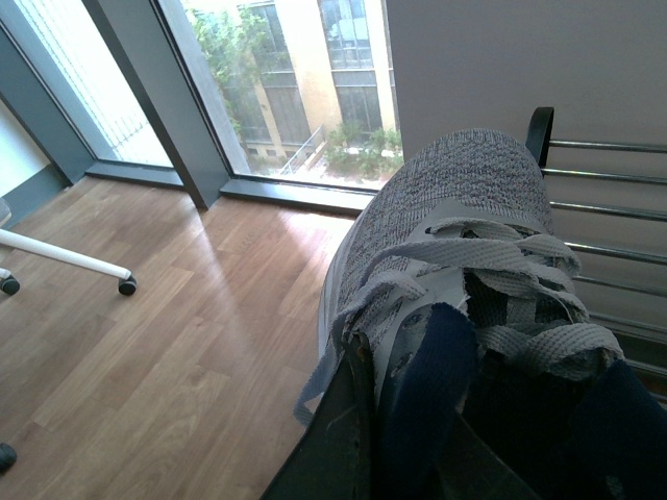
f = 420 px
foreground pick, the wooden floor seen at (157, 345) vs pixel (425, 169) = pixel (425, 169)
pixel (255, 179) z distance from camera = 146.3 centimeters
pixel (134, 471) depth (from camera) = 80.3 centimeters
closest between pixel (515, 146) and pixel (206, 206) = pixel (515, 146)
